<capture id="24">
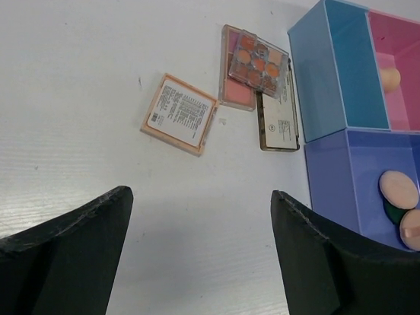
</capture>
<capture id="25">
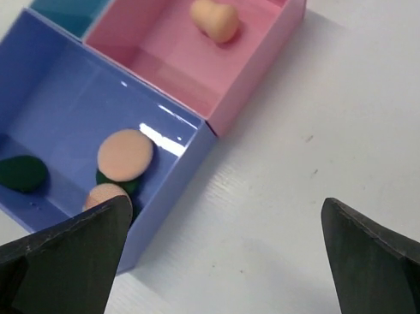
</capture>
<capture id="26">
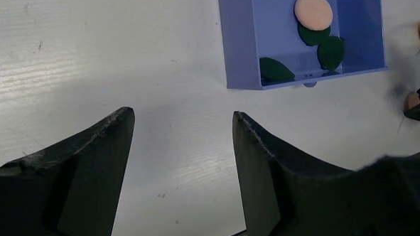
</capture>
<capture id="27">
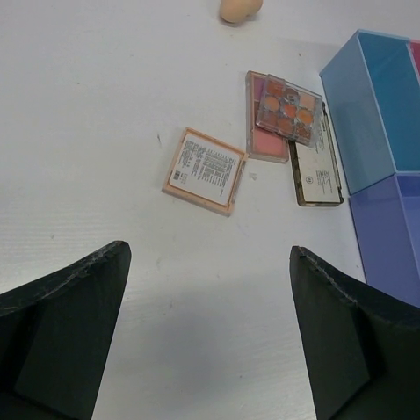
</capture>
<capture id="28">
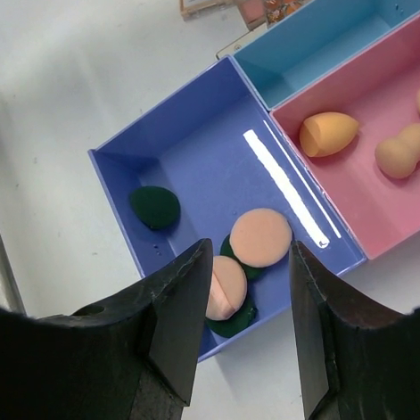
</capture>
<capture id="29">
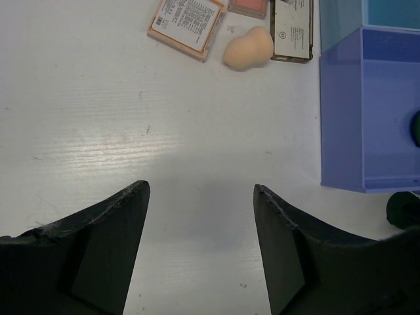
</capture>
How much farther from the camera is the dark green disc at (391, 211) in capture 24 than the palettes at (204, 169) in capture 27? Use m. 0.086
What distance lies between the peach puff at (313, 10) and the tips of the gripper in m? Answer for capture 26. 0.333
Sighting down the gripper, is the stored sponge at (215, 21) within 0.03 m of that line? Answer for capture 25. No
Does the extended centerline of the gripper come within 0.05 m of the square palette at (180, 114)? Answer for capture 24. No
